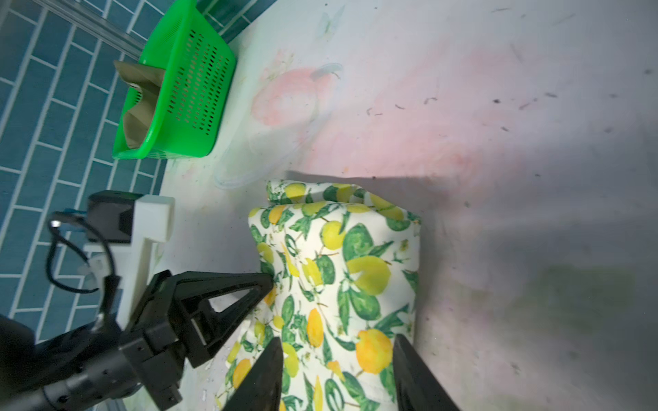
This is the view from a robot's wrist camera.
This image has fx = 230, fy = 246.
**How far are the fingers' ends from the basket at column 186, row 47? I need it in m.**
around 0.448 metres

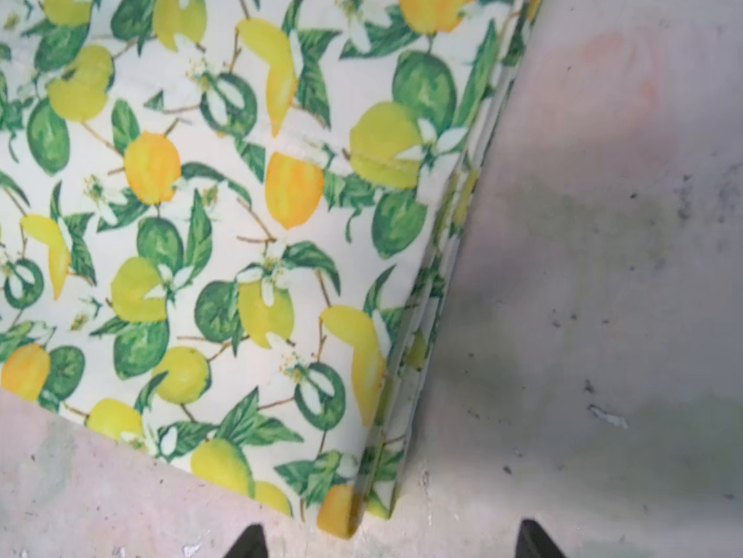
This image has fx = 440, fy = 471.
**How far are the fingers' ends from the fabric at column 123, row 116? I need it in m.**
around 0.144 metres

